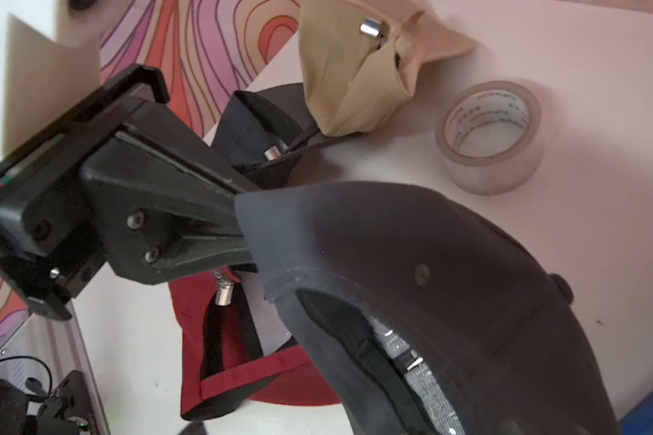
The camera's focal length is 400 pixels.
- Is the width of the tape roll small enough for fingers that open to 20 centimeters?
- Yep
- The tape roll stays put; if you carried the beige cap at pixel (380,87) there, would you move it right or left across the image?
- Right
